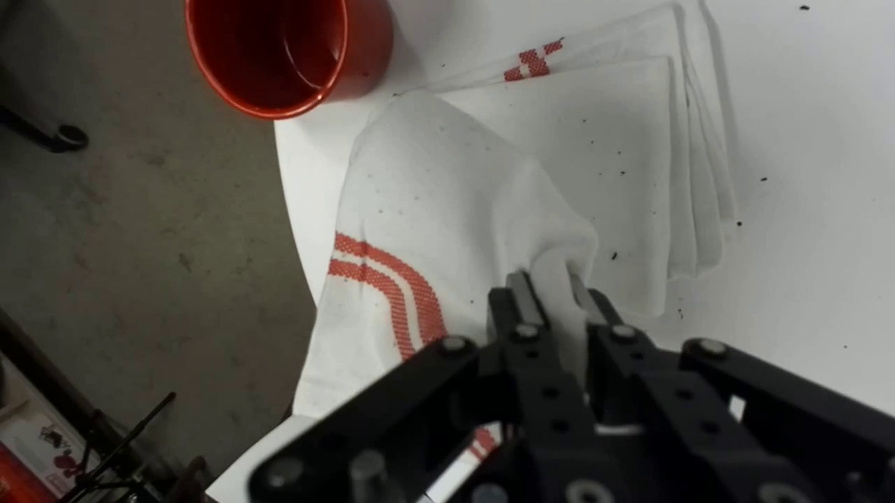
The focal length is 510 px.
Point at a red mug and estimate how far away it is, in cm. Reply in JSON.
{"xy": [290, 54], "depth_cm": 33.2}
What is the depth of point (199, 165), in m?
1.214
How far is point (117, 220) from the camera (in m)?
1.340
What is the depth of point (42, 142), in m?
1.277
